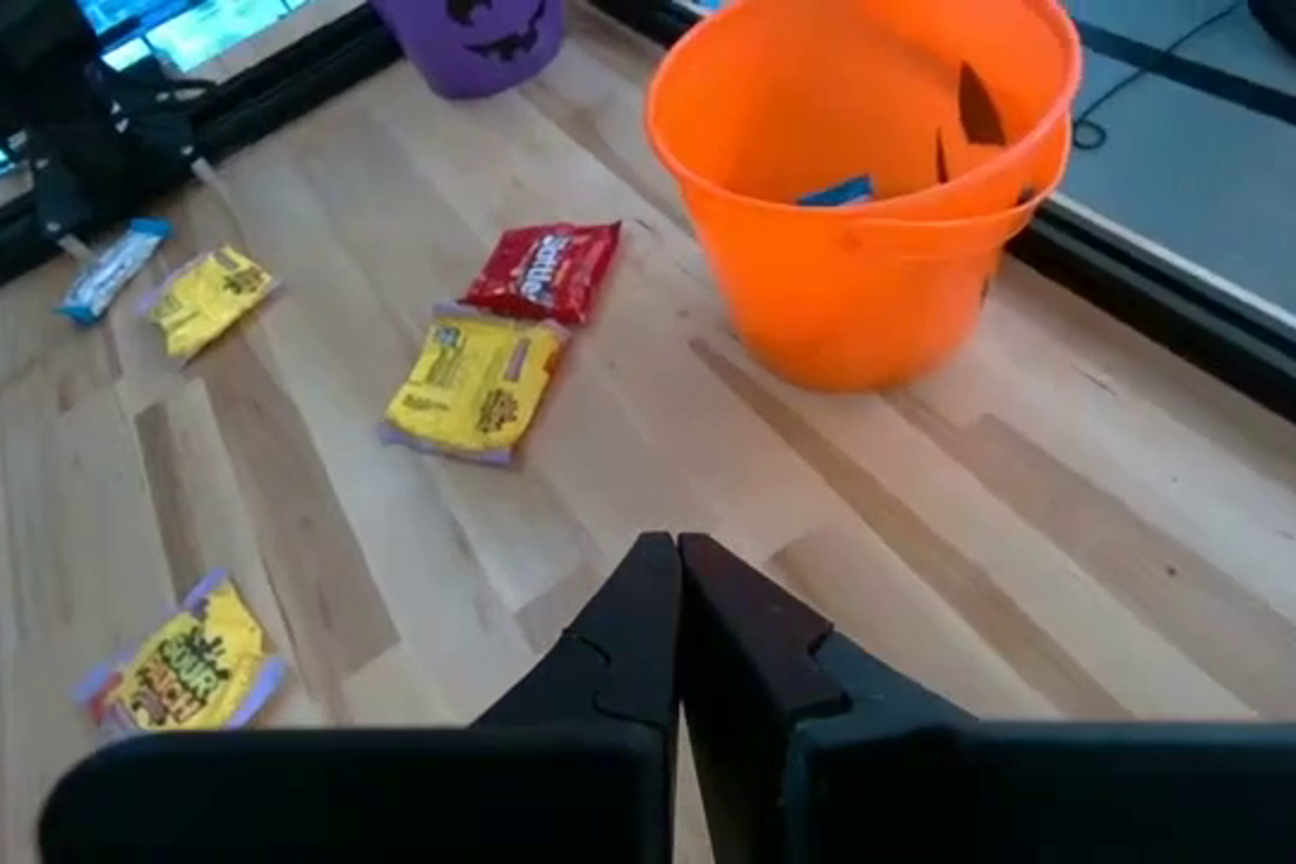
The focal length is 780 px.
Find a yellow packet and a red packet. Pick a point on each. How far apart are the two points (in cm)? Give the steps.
Yellow packet: pixel (219, 286), depth ≈ 47.5 cm
Red packet: pixel (550, 262), depth ≈ 41.3 cm
Offset in the image plane ≈ 20.8 cm
Depth offset = 47.5 − 41.3 = 6.2 cm
Distance = √(offset in the image plane² + depth offset²) = √(20.8² + 6.2²) = 21.7 cm
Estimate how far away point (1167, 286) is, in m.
0.310
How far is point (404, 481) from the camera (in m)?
0.369
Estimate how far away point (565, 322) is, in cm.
39.7
